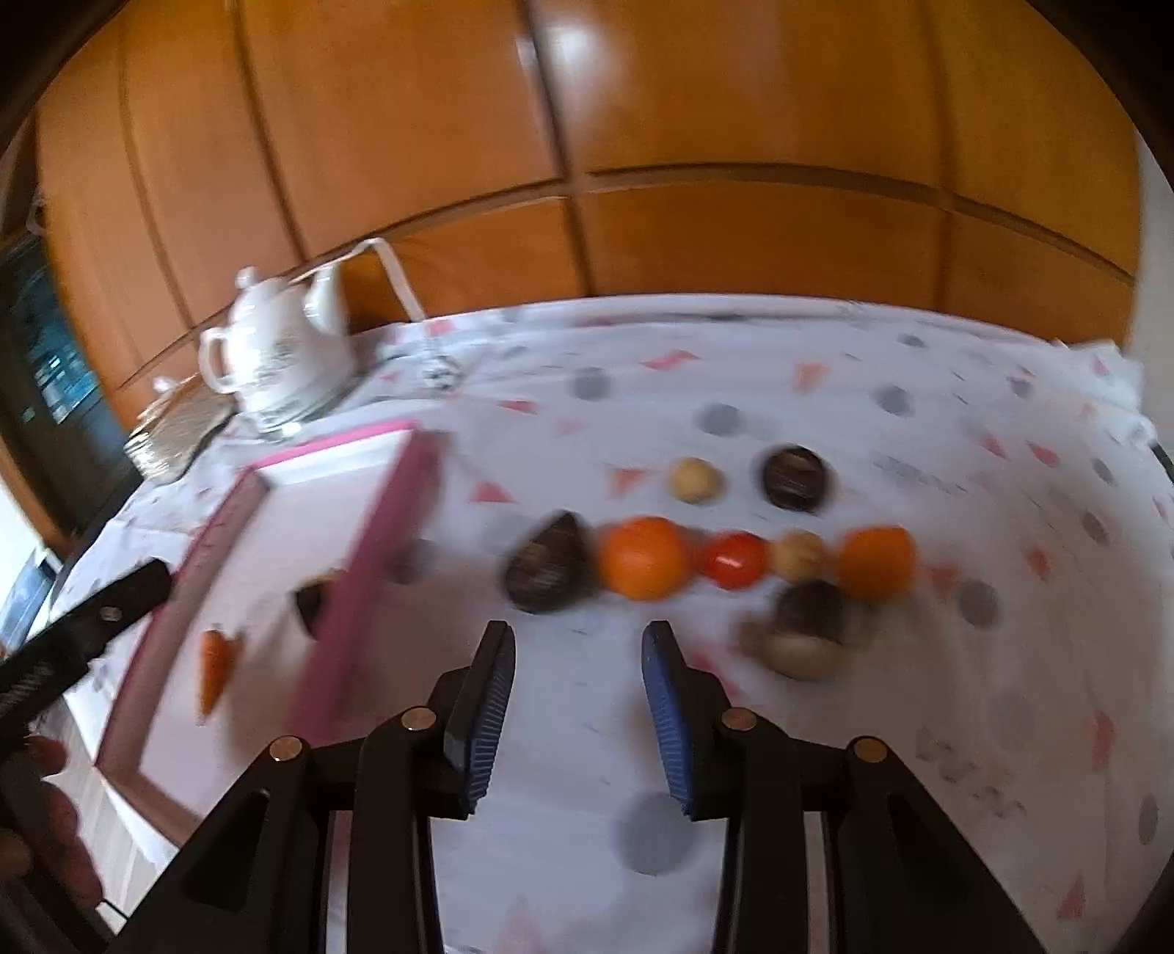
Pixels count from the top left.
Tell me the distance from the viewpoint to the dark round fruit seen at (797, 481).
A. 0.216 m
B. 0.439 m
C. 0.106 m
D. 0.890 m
A.

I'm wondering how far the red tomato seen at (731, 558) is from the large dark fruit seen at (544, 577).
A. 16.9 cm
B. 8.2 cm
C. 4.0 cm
B.

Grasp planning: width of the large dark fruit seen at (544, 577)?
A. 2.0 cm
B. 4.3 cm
B.

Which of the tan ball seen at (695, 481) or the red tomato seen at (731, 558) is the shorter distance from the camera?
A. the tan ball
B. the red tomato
B.

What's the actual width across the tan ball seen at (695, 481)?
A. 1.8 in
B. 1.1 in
B.

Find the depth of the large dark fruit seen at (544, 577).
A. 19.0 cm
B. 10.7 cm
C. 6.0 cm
A.

